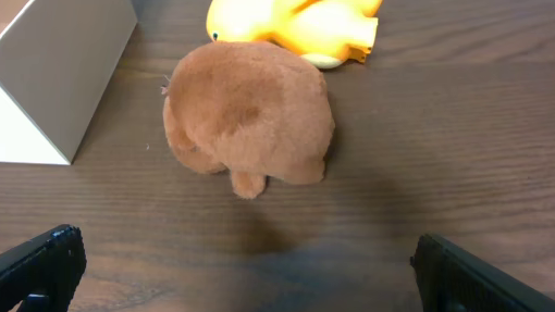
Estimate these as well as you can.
**In this image, which is closer: the brown plush located at (x=249, y=121) or the yellow toy located at (x=298, y=15)? Answer in a sentence.**
Between the brown plush located at (x=249, y=121) and the yellow toy located at (x=298, y=15), the one closer to the camera is the brown plush.

**Is the brown plush located at (x=249, y=121)'s width under 200 mm? Reply YES or NO.**
YES

